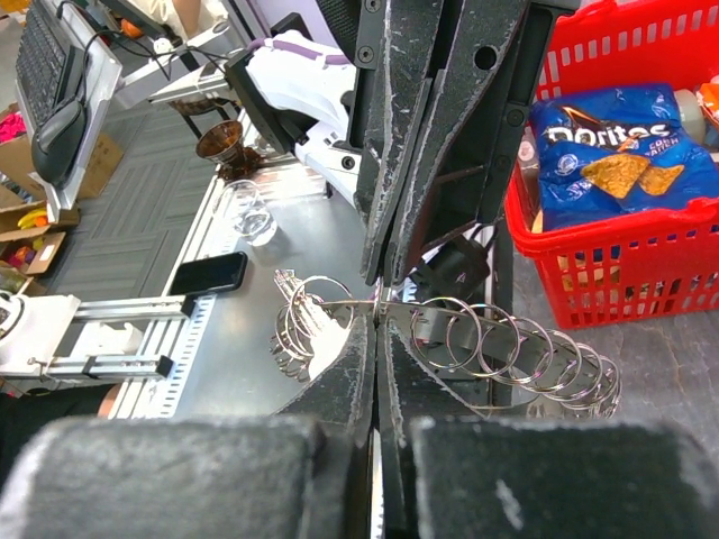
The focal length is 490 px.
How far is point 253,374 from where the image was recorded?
72.9 cm

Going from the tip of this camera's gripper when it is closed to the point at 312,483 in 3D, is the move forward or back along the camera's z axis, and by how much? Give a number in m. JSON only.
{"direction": "back", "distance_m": 0.110}

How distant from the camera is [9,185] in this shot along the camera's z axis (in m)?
2.88

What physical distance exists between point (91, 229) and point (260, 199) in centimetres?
207.6

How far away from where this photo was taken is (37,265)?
2.47 metres

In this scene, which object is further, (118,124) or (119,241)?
(118,124)

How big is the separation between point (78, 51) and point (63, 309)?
517 mm

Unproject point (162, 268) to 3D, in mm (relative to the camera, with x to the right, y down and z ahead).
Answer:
(-876, -3, 2198)

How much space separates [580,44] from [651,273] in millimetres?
289

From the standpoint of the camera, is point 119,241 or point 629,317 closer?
point 629,317

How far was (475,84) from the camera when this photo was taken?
5.96 inches

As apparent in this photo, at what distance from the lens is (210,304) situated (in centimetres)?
83.9

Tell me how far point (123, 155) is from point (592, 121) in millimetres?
2985

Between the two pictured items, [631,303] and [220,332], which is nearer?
[631,303]

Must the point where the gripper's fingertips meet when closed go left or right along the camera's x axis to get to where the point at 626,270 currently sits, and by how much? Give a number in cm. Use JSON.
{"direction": "right", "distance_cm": 25.1}

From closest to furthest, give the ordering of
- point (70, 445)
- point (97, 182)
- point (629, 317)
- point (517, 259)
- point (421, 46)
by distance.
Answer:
point (70, 445), point (421, 46), point (629, 317), point (517, 259), point (97, 182)

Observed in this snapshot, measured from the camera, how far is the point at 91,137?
21.29 inches

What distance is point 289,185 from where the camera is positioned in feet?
3.10

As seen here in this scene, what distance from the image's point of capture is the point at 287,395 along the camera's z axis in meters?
0.69

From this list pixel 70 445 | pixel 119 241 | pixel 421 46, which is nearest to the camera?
pixel 70 445

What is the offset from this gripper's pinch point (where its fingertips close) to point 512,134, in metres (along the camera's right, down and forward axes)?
(0.054, -0.070, 0.035)

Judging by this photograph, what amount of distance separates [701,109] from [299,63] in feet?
1.54

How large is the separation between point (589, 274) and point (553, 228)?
0.06 m

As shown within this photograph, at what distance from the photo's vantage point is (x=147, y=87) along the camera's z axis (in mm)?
705

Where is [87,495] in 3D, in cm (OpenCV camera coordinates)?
(-1.7, 1.5, 3.2)

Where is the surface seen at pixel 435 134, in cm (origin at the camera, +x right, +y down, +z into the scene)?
(2.3, -4.1, 14.7)

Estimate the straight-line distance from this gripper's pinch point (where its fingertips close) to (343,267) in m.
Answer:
0.63
